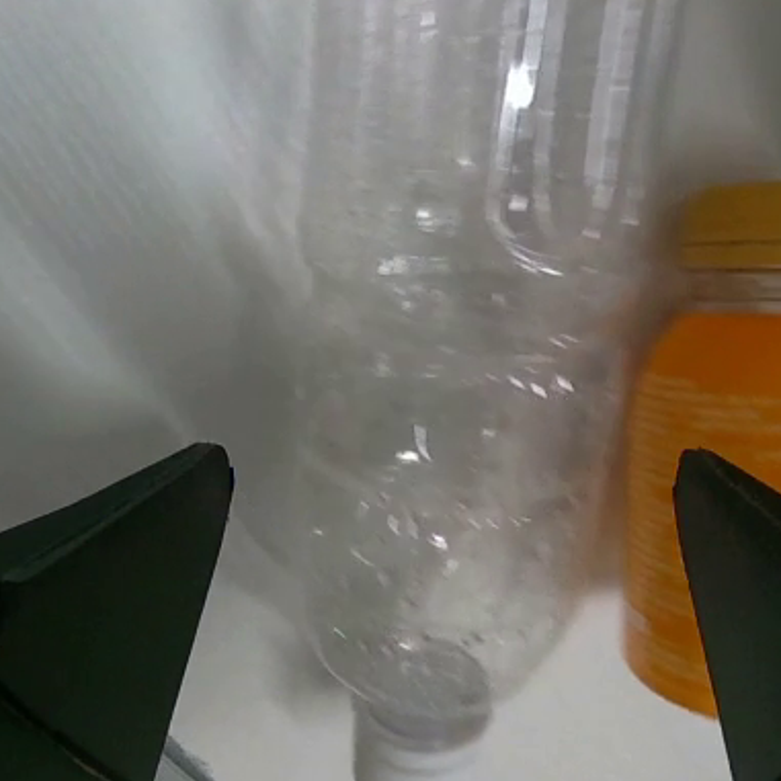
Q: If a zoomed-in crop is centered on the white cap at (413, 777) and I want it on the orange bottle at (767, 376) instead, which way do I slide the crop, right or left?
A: right
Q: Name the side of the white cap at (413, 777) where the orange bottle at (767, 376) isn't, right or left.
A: left
